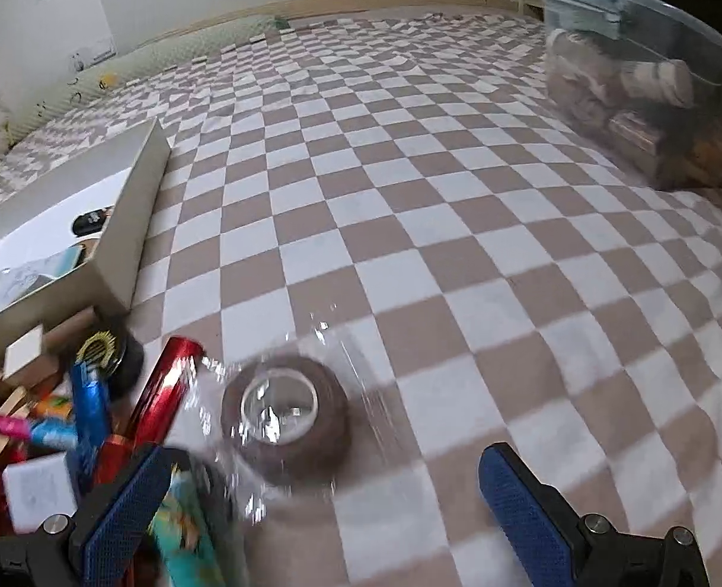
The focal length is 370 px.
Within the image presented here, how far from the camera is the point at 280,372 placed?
0.453ft

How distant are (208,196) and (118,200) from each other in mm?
85

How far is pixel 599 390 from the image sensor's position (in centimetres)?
14.5

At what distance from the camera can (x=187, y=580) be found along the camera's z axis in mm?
88

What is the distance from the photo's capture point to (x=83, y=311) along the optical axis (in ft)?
0.586

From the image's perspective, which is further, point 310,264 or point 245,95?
point 245,95

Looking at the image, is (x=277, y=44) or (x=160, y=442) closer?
(x=160, y=442)

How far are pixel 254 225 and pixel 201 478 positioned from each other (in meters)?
0.178

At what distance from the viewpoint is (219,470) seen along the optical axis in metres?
0.135

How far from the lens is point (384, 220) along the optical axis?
0.779ft

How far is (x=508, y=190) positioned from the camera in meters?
0.256

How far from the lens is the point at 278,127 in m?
0.369

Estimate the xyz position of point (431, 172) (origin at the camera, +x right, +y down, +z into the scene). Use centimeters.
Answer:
(5.7, -9.7, 27.7)

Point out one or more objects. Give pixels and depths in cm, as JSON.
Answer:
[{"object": "wrapped brown tape roll", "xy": [285, 414], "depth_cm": 12.8}]

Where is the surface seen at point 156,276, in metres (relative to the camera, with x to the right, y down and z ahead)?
(-0.140, -0.016, 0.225)

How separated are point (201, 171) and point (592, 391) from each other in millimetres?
359

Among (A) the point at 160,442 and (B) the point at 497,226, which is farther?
(B) the point at 497,226

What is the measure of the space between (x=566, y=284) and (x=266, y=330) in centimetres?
17.1
